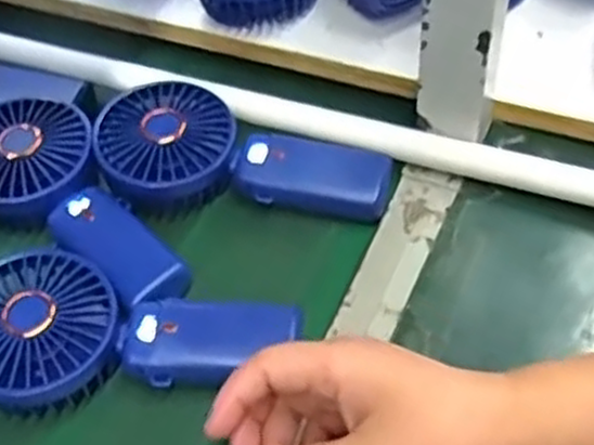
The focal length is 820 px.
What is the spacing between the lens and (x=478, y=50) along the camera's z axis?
0.443m

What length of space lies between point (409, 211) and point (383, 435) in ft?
0.616

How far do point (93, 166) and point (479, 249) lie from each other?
0.765ft

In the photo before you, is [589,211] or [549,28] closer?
[589,211]

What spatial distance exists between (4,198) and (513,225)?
29.9 cm

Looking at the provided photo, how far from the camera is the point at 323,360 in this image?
0.343 metres

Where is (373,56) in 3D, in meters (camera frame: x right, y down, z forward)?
(0.051, -0.110, 0.552)

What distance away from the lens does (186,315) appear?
433 millimetres

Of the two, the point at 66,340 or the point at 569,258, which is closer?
the point at 66,340

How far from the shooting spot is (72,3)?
615 mm

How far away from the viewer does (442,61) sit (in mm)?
456

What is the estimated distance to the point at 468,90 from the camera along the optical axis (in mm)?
463

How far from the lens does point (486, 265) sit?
1.518 feet

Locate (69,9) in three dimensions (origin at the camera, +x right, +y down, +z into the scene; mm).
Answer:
(-171, -160, 618)

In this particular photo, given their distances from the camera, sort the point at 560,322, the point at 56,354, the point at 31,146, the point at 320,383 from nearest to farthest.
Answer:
the point at 320,383
the point at 56,354
the point at 560,322
the point at 31,146

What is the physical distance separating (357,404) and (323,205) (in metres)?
0.173

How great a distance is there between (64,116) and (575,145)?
0.320 meters

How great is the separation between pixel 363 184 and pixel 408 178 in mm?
36

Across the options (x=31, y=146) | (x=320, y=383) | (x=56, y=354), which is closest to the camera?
(x=320, y=383)

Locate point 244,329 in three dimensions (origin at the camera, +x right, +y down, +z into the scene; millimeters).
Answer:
(-28, 56, 427)

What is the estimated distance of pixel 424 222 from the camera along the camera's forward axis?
0.486 metres

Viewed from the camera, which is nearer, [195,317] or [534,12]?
[195,317]

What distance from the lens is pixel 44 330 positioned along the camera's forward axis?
418 millimetres
